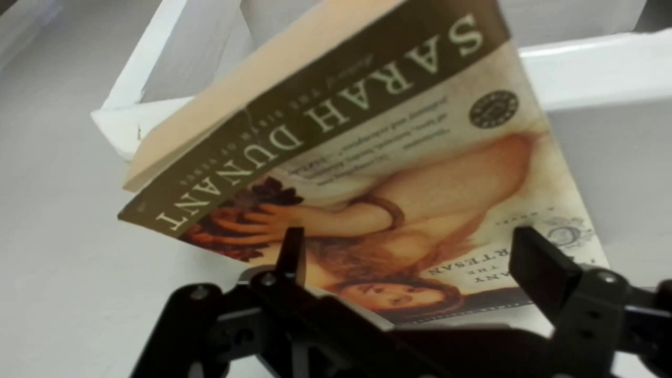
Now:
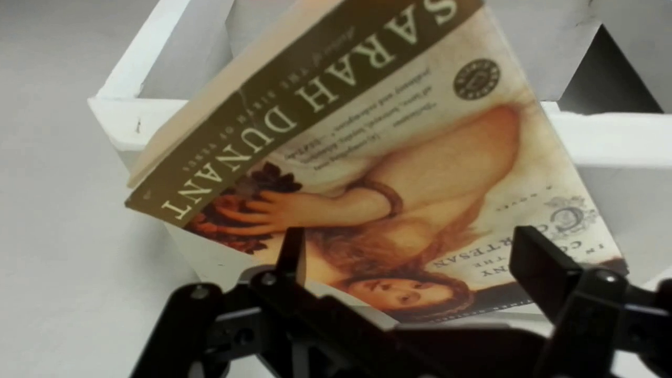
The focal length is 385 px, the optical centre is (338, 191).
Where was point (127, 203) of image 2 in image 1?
[120, 216]
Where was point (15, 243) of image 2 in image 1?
[87, 256]
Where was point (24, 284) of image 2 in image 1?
[97, 293]
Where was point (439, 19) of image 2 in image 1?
moved
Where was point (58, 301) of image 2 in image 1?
[126, 307]
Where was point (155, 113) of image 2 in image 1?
[152, 117]
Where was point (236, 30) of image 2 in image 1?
[256, 21]
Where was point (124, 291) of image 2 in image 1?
hidden
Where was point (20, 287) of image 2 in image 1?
[94, 296]
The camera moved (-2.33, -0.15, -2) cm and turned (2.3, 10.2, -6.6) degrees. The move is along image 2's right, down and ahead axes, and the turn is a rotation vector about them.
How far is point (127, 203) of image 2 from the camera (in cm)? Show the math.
Same point in image 1: (120, 216)
Lens distortion: small
Corrected for the turn = (120, 216) rotated by (-2.3, -10.2, 6.6) degrees = (15, 203)
Disparity in x = 15 - 127 = -112 px
Pixels from centre = 15 - 338 = -323 px
Depth = (focal length · move right - pixels from centre · move ahead) / disparity = (385 · (-2.33) - (-323) · (-2)) / (-112) = (-897.05 - 646) / (-112) = -1543.05 / (-112) = 13.8 cm
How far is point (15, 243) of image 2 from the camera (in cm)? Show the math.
Same point in image 1: (87, 256)
Lens distortion: small
Corrected for the turn = (87, 256) rotated by (-2.3, -10.2, 6.6) degrees = (-35, 245)
Disparity in x = -35 - 15 = -50 px
Pixels from centre = -35 - 338 = -373 px
Depth = (focal length · move right - pixels from centre · move ahead) / disparity = (385 · (-2.33) - (-373) · (-2)) / (-50) = (-897.05 - 746) / (-50) = -1643.05 / (-50) = 32.9 cm
